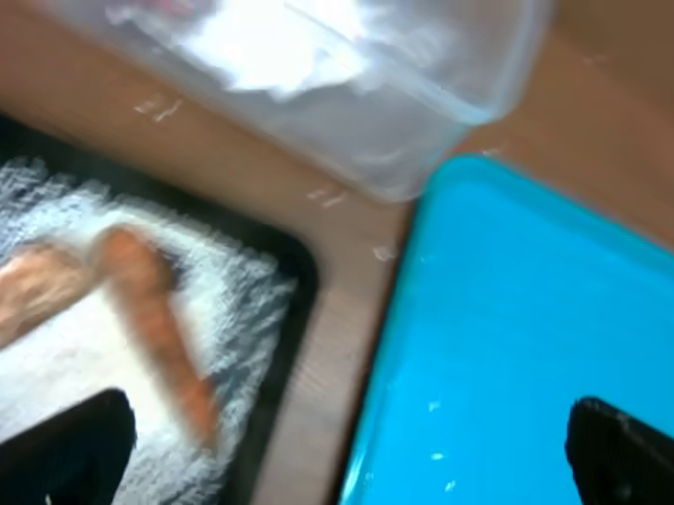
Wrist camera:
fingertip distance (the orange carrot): 0.15 m
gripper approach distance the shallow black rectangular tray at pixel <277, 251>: 0.16 m
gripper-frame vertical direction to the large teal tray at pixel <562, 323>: Down
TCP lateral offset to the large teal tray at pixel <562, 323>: Right: 0.16 m
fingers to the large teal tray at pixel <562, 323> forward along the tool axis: 0.21 m
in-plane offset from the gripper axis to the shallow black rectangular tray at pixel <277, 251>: Left: 0.04 m; down: 0.04 m
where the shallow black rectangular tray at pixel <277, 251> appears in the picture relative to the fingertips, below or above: Above
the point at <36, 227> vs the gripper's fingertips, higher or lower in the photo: Higher
